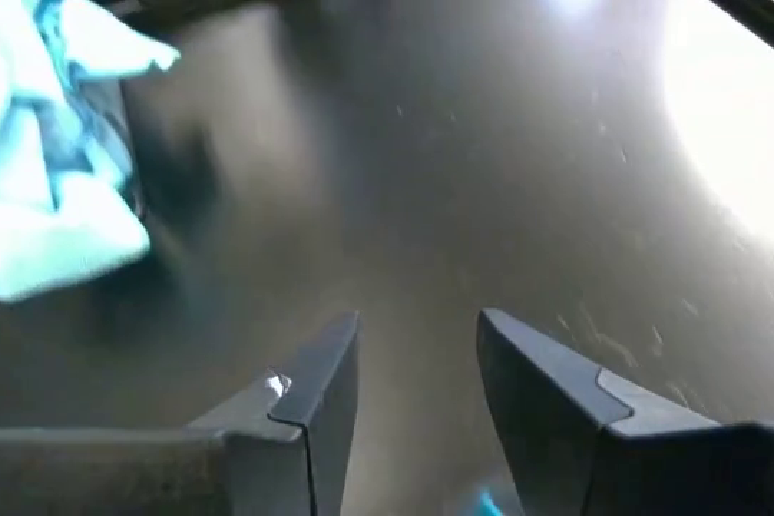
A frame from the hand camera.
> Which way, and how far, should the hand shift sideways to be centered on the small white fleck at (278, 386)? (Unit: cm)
left: 2.6 cm
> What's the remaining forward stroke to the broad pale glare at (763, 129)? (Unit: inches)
9.8 in
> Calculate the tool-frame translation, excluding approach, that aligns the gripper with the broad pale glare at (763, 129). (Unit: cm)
right: 26.2 cm, up: 2.5 cm
